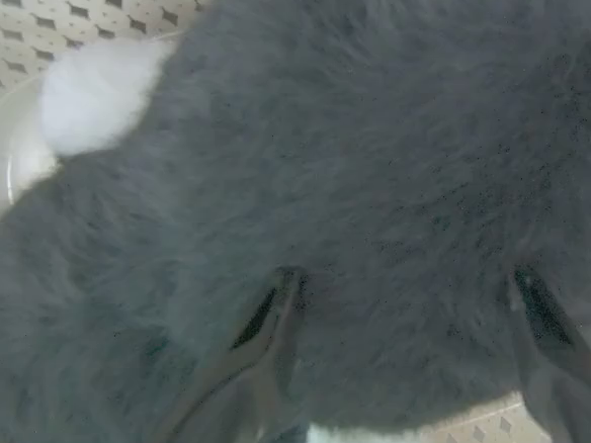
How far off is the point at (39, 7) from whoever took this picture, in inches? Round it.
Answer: 8
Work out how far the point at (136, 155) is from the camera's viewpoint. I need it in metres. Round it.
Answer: 0.13
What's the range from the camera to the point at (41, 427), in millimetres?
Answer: 140
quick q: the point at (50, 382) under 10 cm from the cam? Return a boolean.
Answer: false
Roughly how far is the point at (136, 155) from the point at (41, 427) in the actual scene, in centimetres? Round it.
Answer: 7
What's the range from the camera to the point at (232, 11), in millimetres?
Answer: 117
